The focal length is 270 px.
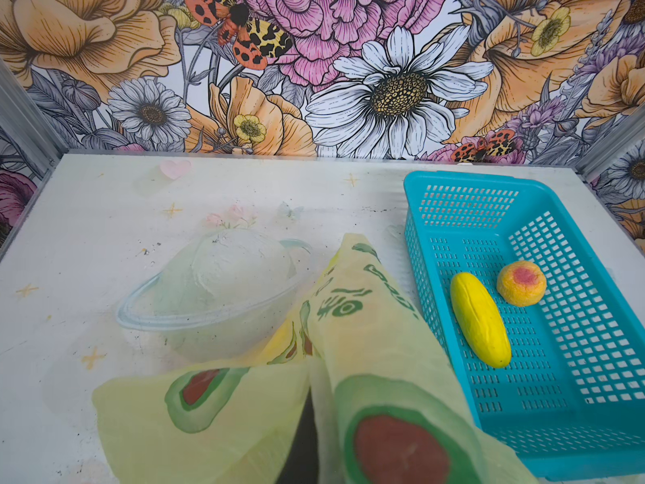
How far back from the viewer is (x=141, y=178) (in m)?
0.486

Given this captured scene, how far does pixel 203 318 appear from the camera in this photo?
377mm

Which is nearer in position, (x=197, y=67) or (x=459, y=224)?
(x=197, y=67)

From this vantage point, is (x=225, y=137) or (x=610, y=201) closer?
(x=225, y=137)

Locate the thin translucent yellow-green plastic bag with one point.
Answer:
[202,418]

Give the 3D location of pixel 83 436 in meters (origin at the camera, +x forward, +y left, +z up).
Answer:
(0.301, 0.253, -0.193)

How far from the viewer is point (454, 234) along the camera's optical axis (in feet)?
1.643

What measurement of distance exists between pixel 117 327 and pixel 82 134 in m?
0.372

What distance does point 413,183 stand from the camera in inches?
16.43

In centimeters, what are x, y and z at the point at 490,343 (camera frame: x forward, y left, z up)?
(35.7, -22.3, -12.5)

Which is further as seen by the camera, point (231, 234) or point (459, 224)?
point (459, 224)

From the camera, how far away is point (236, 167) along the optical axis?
0.528 metres

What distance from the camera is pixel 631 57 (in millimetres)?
479

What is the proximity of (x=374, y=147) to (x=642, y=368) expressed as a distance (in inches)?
20.00

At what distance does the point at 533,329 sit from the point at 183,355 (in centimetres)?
51.1

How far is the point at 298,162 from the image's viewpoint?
55.6 centimetres

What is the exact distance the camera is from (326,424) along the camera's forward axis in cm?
7.0

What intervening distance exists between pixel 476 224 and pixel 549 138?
0.342 m
